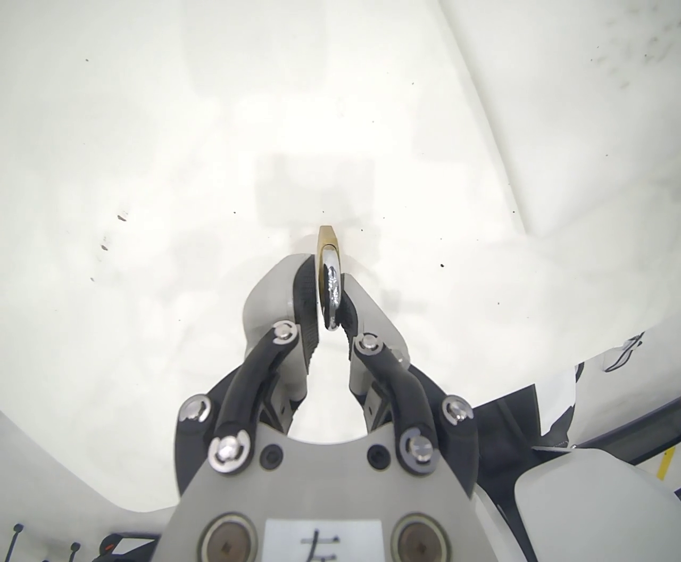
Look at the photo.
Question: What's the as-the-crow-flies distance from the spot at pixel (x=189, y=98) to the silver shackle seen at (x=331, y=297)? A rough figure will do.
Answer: 0.13 meters

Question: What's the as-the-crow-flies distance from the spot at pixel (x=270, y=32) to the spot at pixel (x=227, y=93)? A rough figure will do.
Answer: 0.04 meters

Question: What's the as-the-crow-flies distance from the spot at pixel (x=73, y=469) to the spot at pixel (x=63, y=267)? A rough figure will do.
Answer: 0.24 meters

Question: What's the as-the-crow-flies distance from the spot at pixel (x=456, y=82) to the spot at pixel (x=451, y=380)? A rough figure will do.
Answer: 0.21 meters

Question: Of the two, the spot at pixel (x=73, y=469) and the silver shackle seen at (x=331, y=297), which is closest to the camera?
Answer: the silver shackle seen at (x=331, y=297)

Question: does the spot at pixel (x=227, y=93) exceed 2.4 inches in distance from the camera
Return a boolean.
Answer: true

